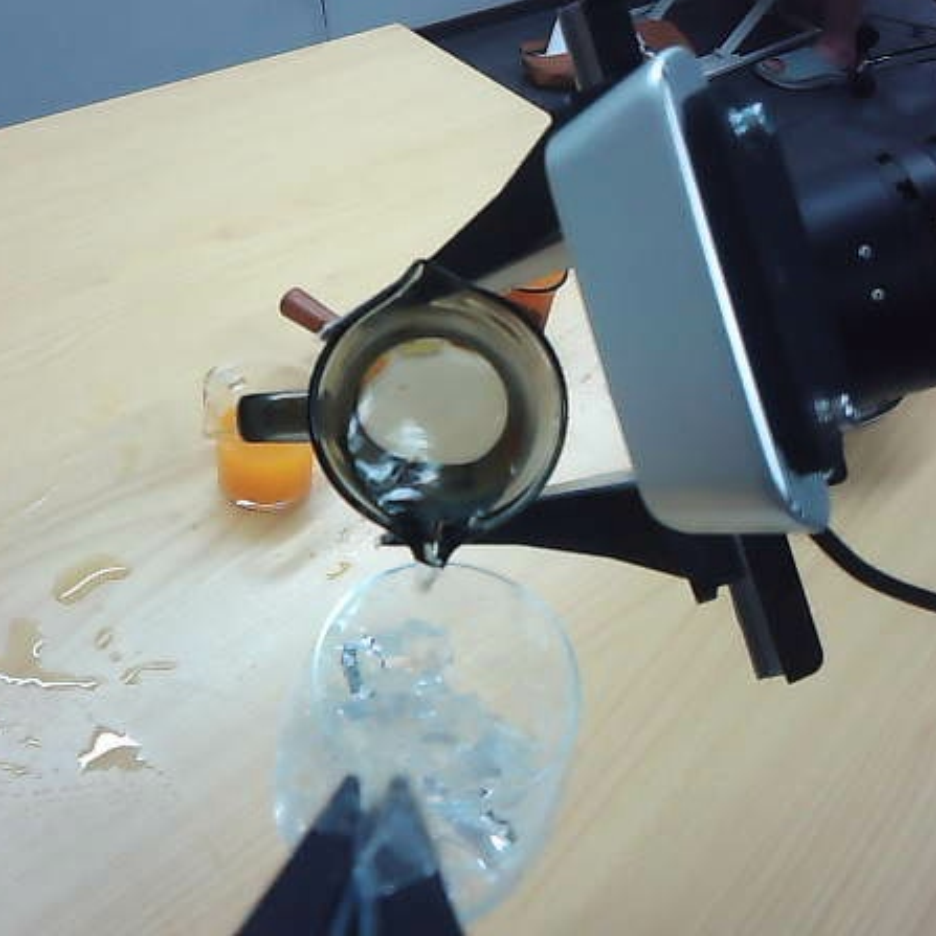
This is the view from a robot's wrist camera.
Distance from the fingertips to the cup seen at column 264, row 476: 40.1 centimetres.
